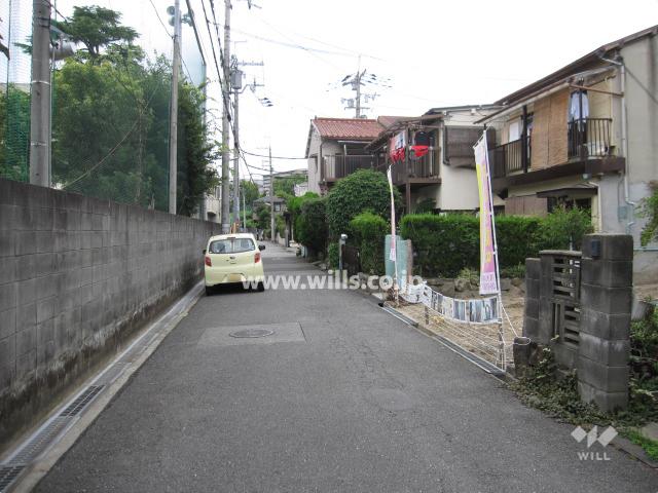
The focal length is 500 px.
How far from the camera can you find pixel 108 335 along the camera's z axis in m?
6.07

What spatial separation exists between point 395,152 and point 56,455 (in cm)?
1813

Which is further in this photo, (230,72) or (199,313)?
(230,72)

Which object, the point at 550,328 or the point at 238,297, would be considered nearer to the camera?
the point at 550,328

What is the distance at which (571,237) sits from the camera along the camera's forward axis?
1178 cm

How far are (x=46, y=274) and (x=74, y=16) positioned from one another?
3504 millimetres

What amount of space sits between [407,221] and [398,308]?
3.28 metres

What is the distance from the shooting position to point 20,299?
375cm

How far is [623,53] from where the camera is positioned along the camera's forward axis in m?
12.7

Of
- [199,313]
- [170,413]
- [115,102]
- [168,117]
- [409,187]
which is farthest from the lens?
[409,187]

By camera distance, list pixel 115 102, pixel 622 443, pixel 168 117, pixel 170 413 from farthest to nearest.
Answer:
pixel 168 117
pixel 115 102
pixel 170 413
pixel 622 443

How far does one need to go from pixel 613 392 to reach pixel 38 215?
489 centimetres

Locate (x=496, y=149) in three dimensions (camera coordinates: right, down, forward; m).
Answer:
(5.84, -3.40, 17.59)

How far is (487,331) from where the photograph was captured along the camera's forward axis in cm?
795

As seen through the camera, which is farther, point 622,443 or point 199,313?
point 199,313

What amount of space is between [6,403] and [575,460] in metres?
3.92

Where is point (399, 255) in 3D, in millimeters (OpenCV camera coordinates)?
(1589, 197, 11352)

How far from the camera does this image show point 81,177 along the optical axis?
623 cm

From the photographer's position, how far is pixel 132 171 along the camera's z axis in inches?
340

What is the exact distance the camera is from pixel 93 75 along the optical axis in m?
6.96

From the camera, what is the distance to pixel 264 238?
227 ft

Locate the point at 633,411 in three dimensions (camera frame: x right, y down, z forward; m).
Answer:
(2.47, 1.34, 4.07)

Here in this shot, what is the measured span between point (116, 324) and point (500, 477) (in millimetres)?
5091
